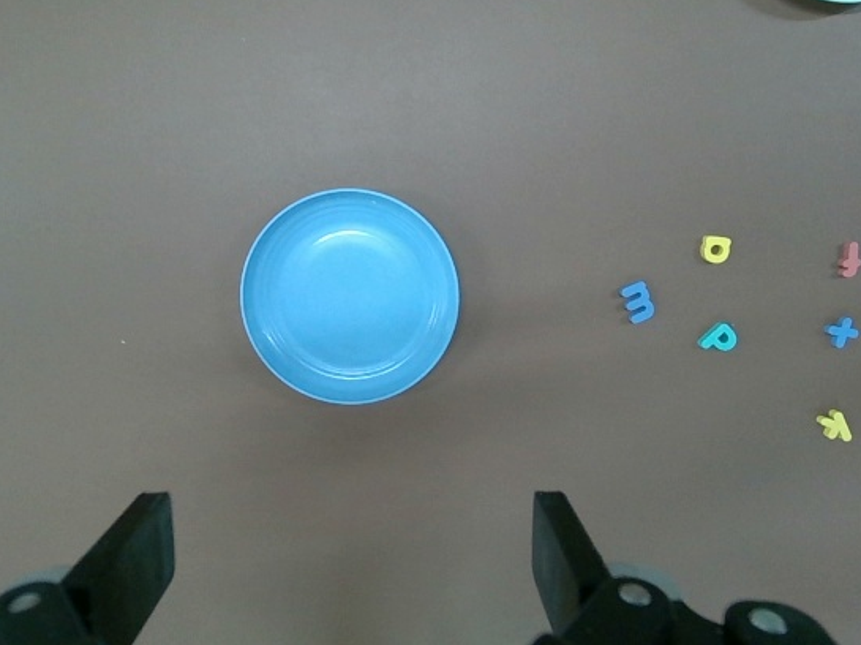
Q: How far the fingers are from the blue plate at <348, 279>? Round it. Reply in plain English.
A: The gap from the gripper tips to the blue plate at <348, 279> is around 41 centimeters.
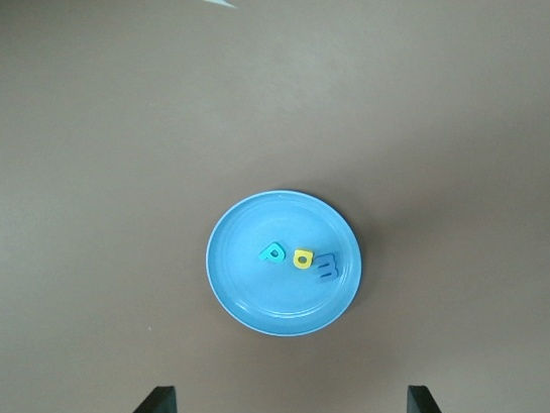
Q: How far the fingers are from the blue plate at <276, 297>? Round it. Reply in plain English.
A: The gap from the gripper tips to the blue plate at <276, 297> is around 37 centimeters.
